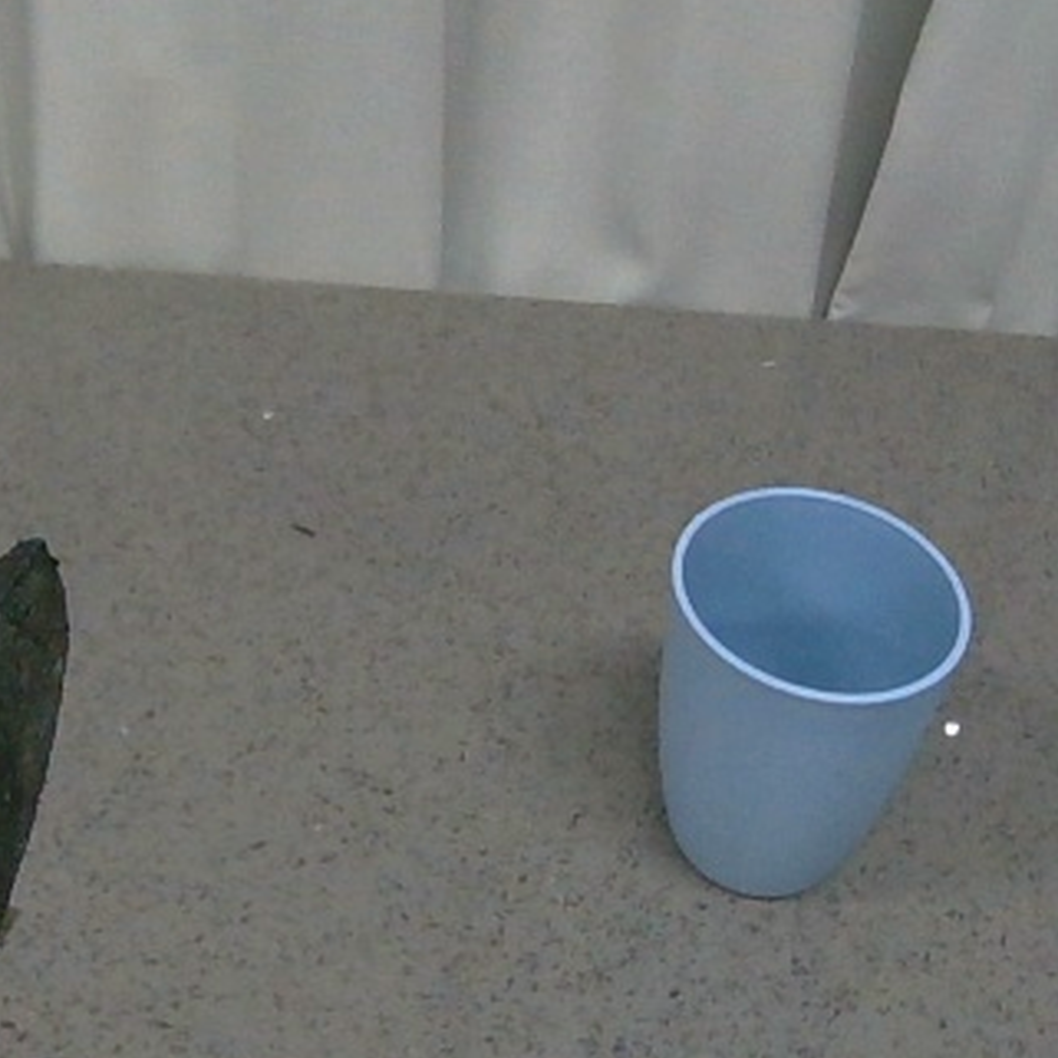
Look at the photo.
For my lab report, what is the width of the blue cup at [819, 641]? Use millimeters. 69 mm
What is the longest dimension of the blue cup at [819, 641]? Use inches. 4.6 in
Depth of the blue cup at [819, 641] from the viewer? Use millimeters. 401 mm
